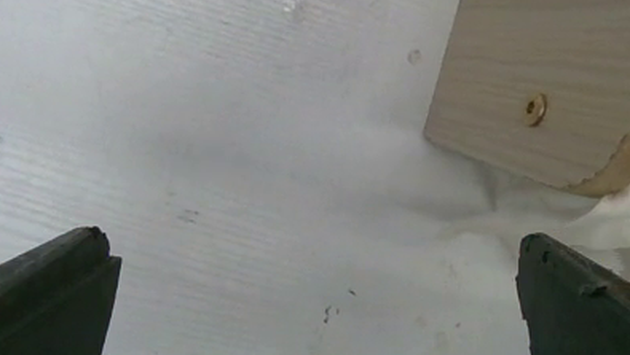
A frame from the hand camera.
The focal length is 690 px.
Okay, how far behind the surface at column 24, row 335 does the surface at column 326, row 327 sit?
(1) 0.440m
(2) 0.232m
2
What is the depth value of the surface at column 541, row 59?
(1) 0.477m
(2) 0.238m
2
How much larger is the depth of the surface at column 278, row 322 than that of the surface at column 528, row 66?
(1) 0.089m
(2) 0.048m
1
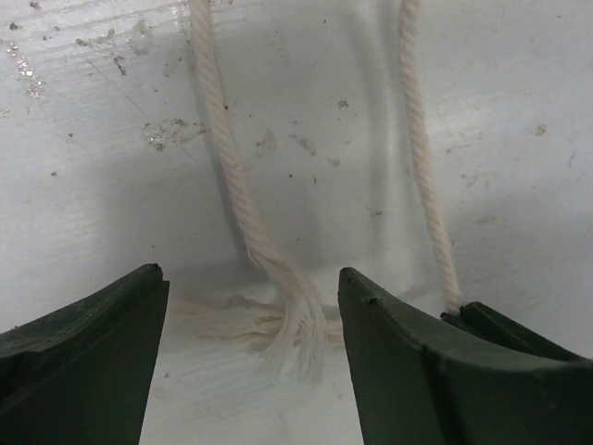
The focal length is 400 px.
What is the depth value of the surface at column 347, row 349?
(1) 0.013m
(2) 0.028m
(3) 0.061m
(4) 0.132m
4
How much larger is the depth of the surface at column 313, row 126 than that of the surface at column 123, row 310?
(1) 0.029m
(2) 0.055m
2
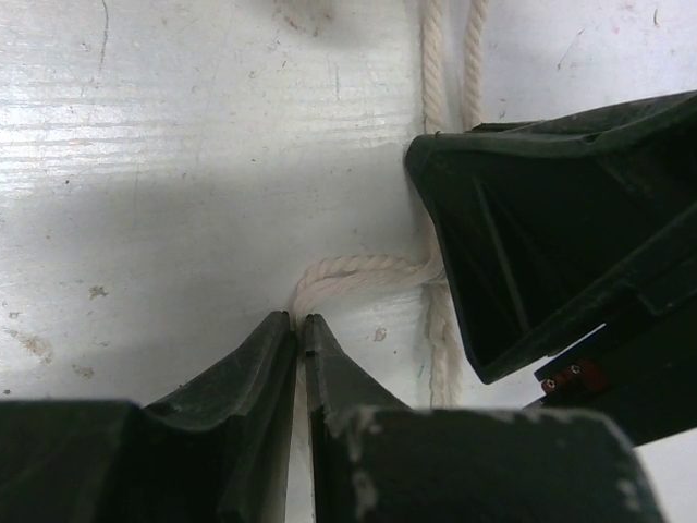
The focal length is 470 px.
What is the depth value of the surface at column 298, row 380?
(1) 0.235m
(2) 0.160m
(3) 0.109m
2
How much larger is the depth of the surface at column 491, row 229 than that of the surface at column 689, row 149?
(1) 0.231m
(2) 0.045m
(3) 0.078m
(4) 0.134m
2
